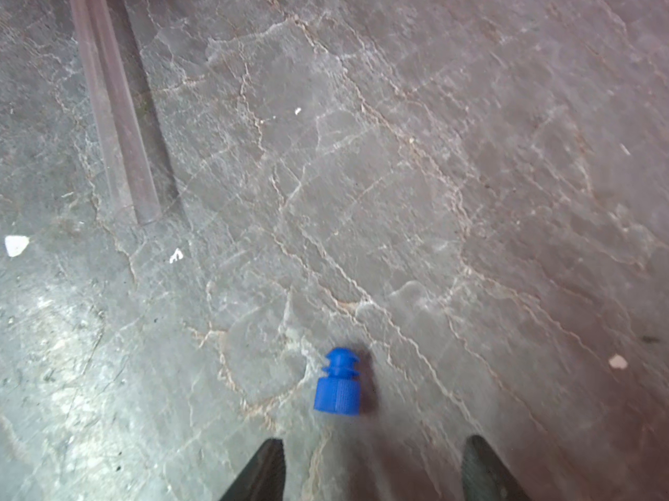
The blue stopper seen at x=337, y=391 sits 11.8 cm from the camera.
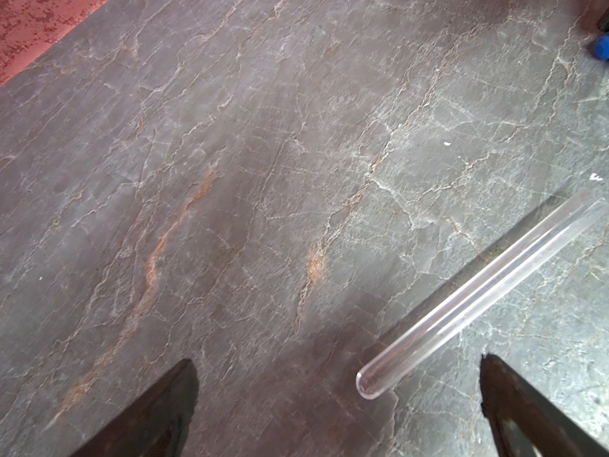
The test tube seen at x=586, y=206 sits 15.0 cm from the camera.
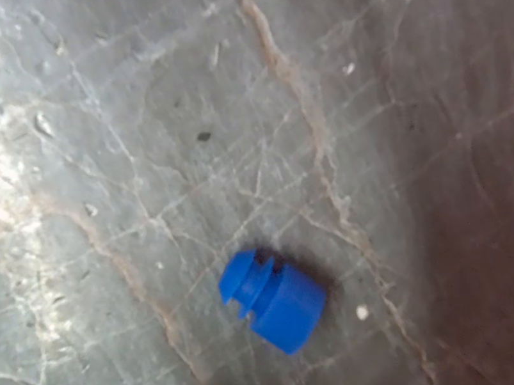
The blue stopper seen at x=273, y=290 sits 8.8 cm from the camera.
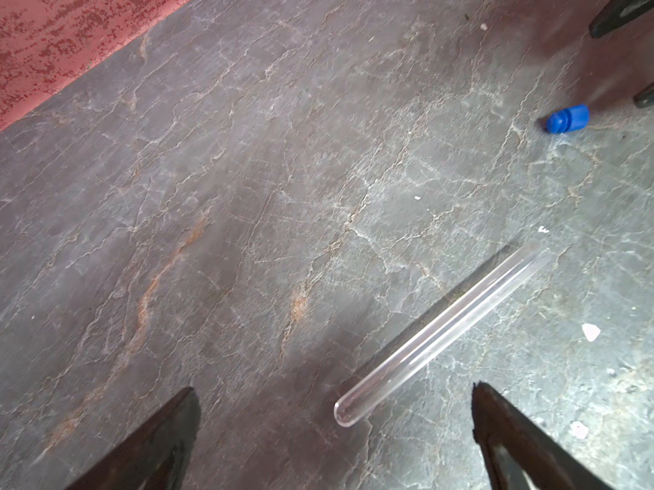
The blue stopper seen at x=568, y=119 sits 18.8 cm from the camera.
